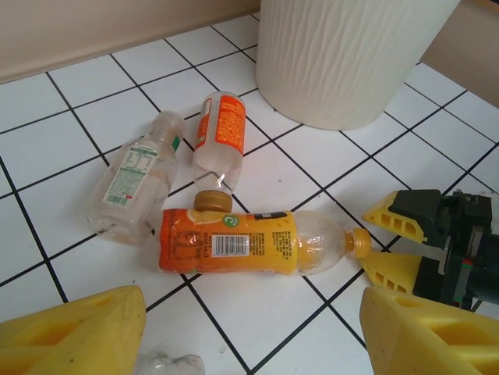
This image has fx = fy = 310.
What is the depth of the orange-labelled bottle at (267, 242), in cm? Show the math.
True size ≈ 20.0 cm
Edges: (161, 241), (370, 243)
Size in pixels = √((370 - 161)² + (243 - 241)²) = 209 px
Depth = focal length × true size / size in pixels = 310 × 20.0 / 209 = 29.7 cm
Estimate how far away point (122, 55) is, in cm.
50.7
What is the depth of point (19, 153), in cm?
37.3
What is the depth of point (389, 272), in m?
0.299
